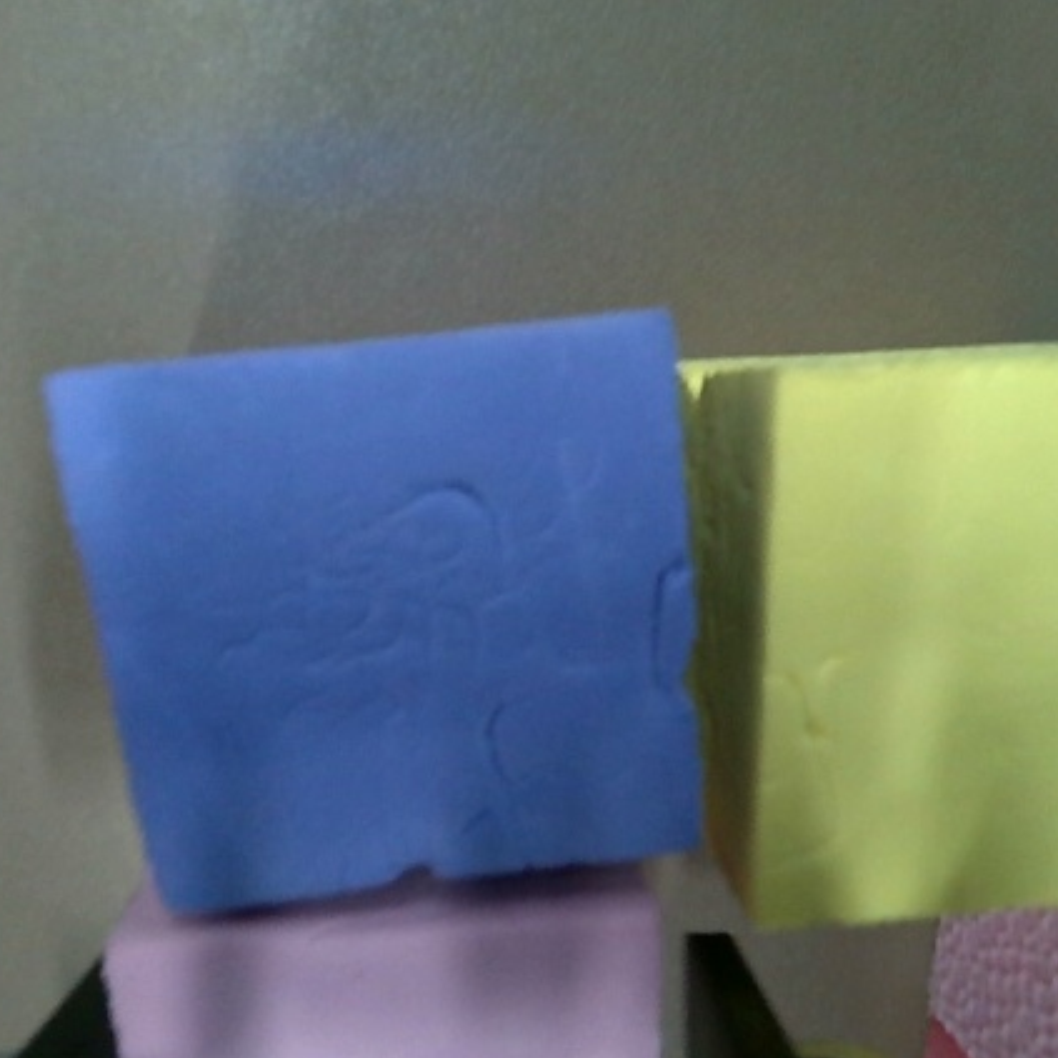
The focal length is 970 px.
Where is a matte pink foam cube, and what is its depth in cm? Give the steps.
Position in the image: (423, 1036)
Edges: (116, 1031), (659, 1031)
Span in the image = 659 - 116 = 543 px
Real span: about 6.1 cm
Distance from the camera = focal length * real span / span in the image = 970 * 6.1 / 543 = 10.9 cm
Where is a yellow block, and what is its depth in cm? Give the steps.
Position in the image: (991, 659)
Edges: (982, 348), (1000, 903)
Span in the image = sqrt((1000 - 982)^2 + (903 - 348)^2) = 555 px
Real span: about 6.1 cm
Distance from the camera = focal length * real span / span in the image = 970 * 6.1 / 555 = 10.7 cm
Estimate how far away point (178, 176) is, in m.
0.14
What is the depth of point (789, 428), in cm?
9.2
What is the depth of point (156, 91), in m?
0.14
